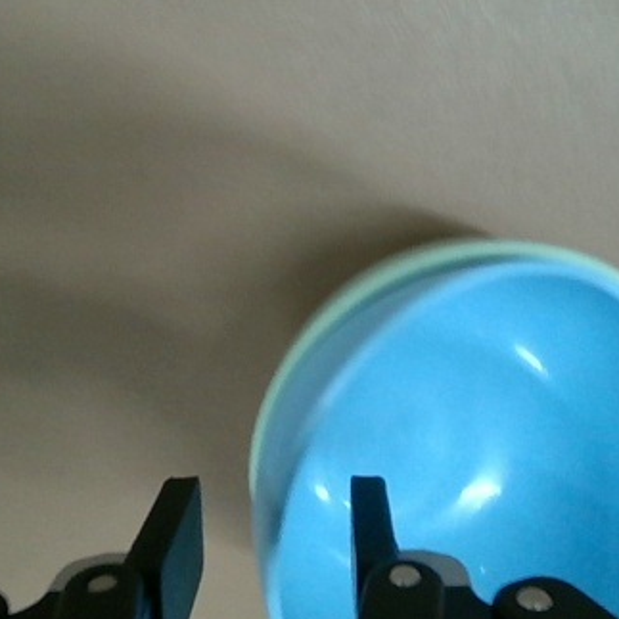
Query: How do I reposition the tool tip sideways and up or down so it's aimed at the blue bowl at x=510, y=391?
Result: 7.4 centimetres right and 0.3 centimetres up
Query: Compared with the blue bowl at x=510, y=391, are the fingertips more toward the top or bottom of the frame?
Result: bottom
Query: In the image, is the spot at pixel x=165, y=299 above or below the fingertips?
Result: above
